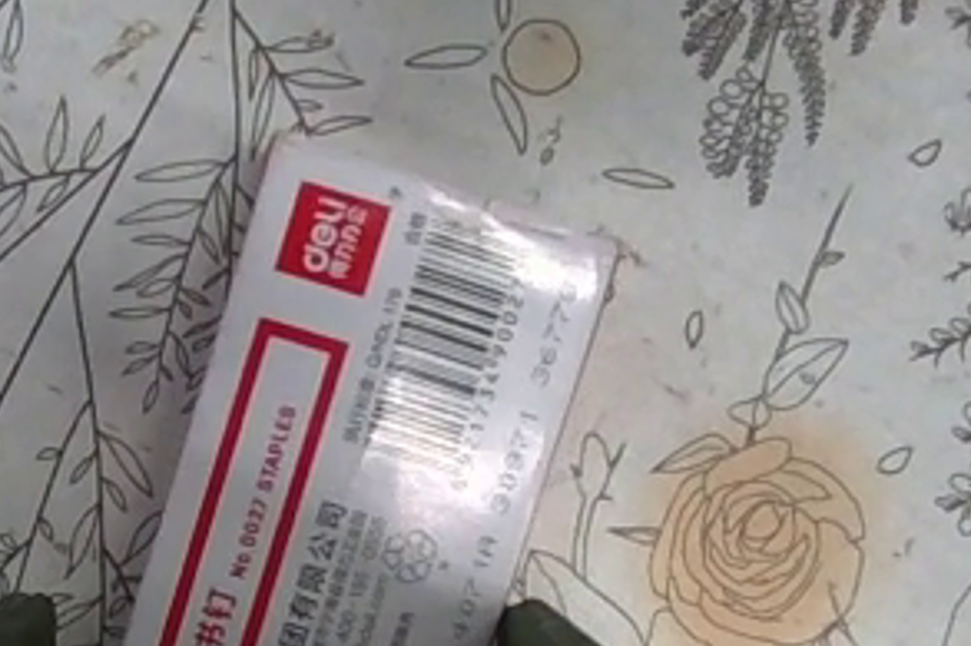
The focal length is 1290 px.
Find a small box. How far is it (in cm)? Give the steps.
Pixel: (409, 326)
Edge pixels: (181, 469), (513, 575)
Apparent span = sqrt((513 - 181)^2 + (575 - 469)^2) = 349 px
Physical span: about 3.7 cm
Distance = focal length * physical span / apparent span = 1290 * 3.7 / 349 = 13.7 cm
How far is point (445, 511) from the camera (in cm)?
13.5
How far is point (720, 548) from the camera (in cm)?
15.6
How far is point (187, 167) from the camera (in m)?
0.151
